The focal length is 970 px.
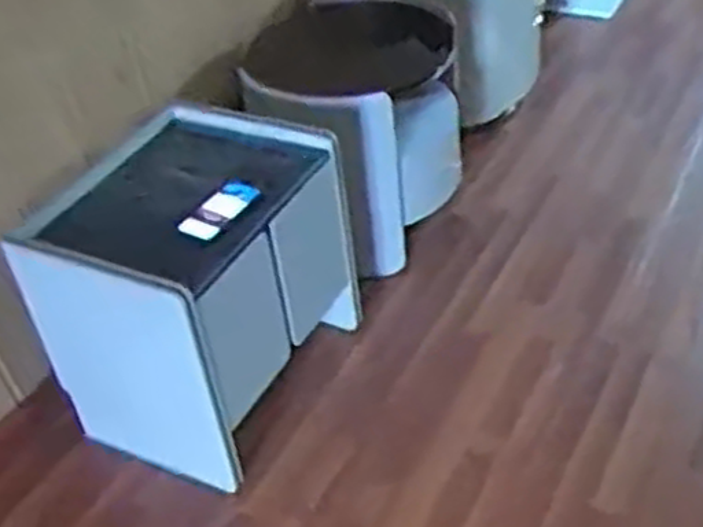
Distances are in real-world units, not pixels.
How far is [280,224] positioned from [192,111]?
1.099 feet

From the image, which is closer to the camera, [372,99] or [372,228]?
[372,99]

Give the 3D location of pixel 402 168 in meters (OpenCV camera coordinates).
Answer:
(0.112, -0.207, 2.114)

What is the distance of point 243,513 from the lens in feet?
5.716

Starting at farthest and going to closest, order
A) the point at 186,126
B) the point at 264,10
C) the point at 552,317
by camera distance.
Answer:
the point at 264,10, the point at 552,317, the point at 186,126

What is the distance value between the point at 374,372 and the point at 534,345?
33.6cm

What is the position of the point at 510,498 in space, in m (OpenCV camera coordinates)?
(0.270, 0.400, 1.650)

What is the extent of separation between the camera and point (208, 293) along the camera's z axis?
1.616 metres

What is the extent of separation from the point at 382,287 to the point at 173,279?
0.742 metres

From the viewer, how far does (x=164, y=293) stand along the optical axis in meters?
1.609

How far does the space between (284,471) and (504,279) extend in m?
0.679

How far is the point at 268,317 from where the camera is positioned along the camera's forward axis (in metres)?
1.709

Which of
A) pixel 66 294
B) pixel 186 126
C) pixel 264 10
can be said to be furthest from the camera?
pixel 264 10

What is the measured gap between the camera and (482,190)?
7.846 ft

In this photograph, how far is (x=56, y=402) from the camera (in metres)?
1.847

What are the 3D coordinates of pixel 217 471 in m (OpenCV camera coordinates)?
(-0.242, 0.376, 1.767)

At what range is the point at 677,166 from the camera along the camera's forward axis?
92.55 inches

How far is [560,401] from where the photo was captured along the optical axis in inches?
72.58

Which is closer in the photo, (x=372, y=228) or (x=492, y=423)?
(x=492, y=423)

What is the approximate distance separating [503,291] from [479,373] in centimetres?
25.7

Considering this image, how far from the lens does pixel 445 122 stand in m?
2.063

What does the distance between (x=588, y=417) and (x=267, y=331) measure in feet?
2.040

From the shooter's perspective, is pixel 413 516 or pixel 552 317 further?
pixel 552 317
